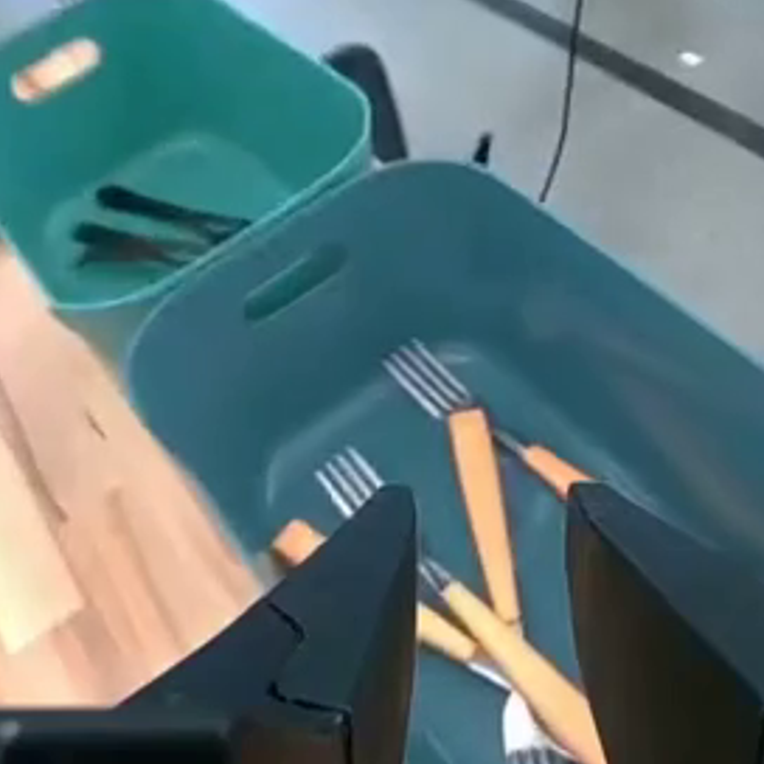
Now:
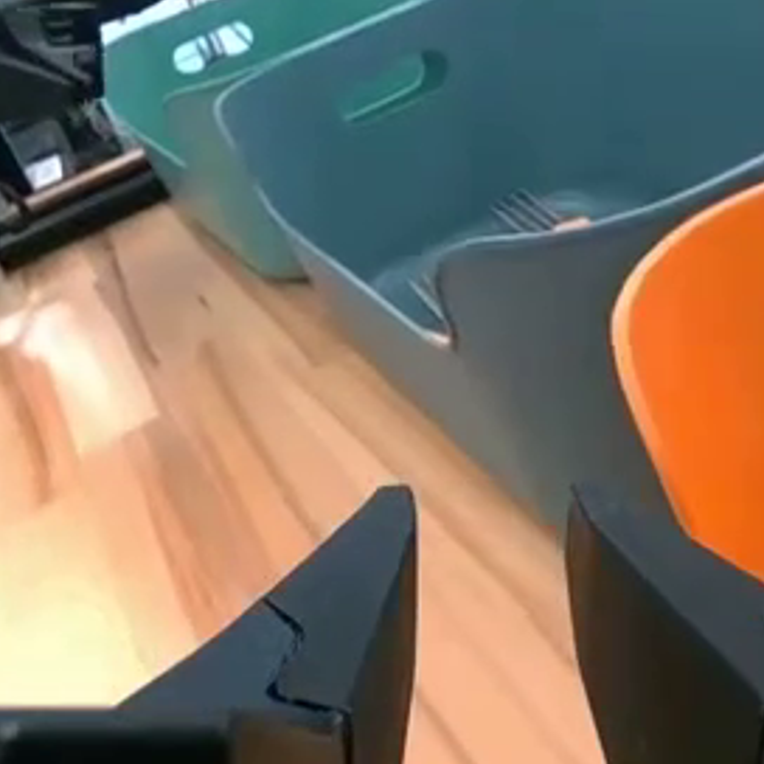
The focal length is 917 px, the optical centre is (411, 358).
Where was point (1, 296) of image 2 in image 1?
out of view
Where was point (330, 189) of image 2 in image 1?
[235, 393]
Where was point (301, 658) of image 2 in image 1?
on the gripper
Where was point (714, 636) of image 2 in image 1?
on the gripper
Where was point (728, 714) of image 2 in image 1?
on the gripper
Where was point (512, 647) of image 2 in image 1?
out of view
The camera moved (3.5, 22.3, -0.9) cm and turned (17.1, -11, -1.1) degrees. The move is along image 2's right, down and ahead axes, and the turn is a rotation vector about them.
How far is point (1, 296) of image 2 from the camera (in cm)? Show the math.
In image 1: out of view, so can't triangulate
Estimated depth ≈ 63.0 cm
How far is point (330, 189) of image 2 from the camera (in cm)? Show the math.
In image 1: (235, 393)
Lens distortion: small
Corrected for the turn = (235, 393) rotated by (-17.1, 11, 1.1) degrees = (406, 674)
Disparity in y = 674 - 189 = 485 px
Pixels from centre = 674 - 358 = 316 px
Depth = (focal length × move down - pixels from centre × move ahead) / disparity = (917 × 22.3 - 316 × (-0.9)) / 485 = (20449.1 - (-284.4)) / 485 = 20733.5 / 485 = 42.7 cm
